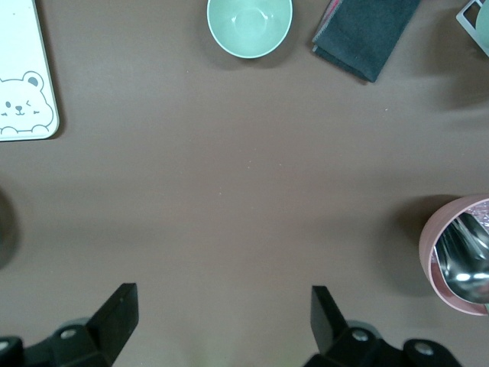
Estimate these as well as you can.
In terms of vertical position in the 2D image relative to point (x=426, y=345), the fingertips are further up.
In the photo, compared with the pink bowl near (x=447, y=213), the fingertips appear lower.
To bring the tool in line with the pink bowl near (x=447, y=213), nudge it right.
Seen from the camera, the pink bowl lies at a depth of 18 in.
